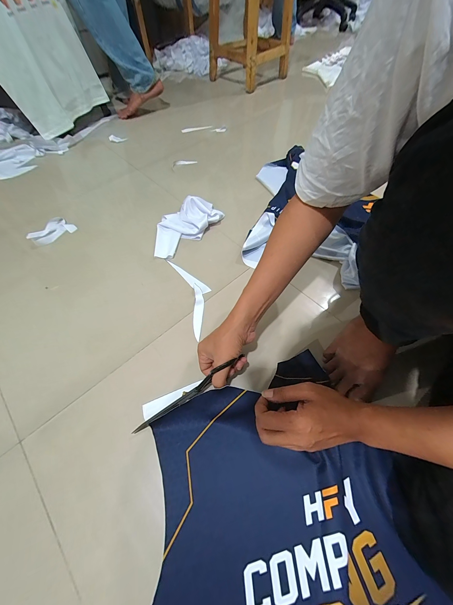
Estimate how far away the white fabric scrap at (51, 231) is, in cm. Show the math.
Edges: (34, 243), (73, 224)
Physical span ≈ 12.5 cm
Span in pixels = √((73 - 34)² + (243 - 224)²) = 43 px
Focal length ≈ 240 px
Distance from the camera = focal length · physical span / span in pixels = 240 · 12.5 / 43 = 69.8 cm
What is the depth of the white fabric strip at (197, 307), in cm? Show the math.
Edges: (169, 260), (199, 342)
Physical span ≈ 21.2 cm
Span in pixels = √((199 - 169)² + (342 - 260)²) = 87 px
Distance from the camera = focal length · physical span / span in pixels = 240 · 21.2 / 87 = 58.5 cm
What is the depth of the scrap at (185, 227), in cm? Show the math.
Edges: (153, 254), (213, 205)
Physical span ≈ 21.9 cm
Span in pixels = √((213 - 153)² + (254 - 205)²) = 77 px
Distance from the camera = focal length · physical span / span in pixels = 240 · 21.9 / 77 = 68.3 cm
